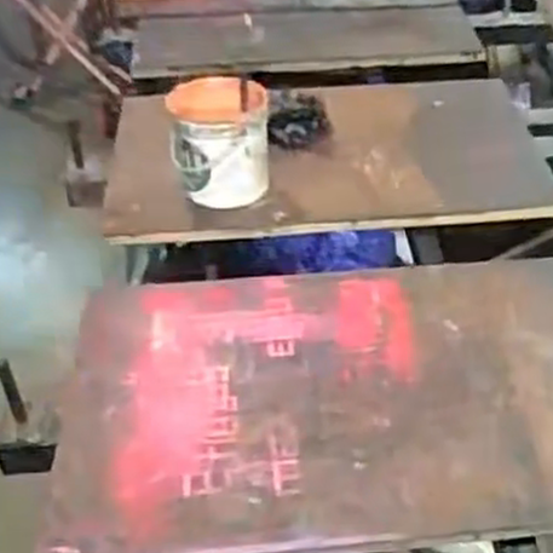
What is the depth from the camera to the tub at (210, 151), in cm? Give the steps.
Opposite edges: (216, 76), (216, 209)
Actual span parallel to the image plane ≈ 17.0 cm
Span in pixels = 209 - 76 = 133 px
Focal length ≈ 910 px
Distance = focal length · actual span / span in pixels = 910 · 17.0 / 133 = 116.3 cm
